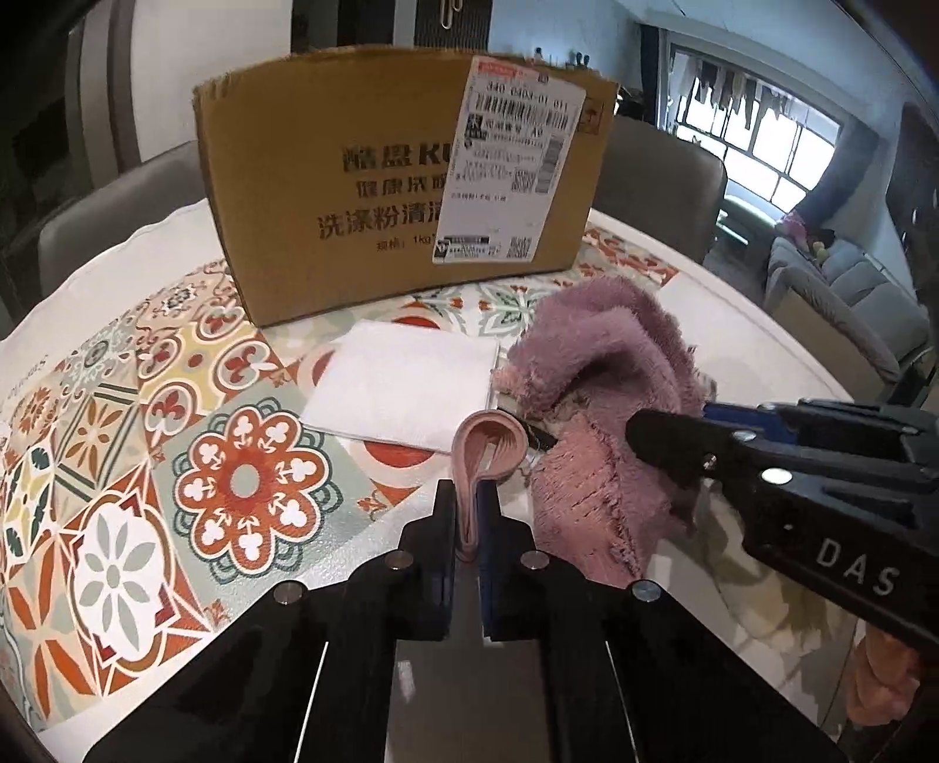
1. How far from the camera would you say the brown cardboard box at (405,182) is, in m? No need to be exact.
Around 0.16 metres.
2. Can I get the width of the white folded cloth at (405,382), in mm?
Around 81 millimetres.
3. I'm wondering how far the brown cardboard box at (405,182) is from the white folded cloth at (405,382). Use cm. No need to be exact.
Around 10 centimetres.
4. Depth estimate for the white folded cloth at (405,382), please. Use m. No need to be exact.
Around 0.17 metres.
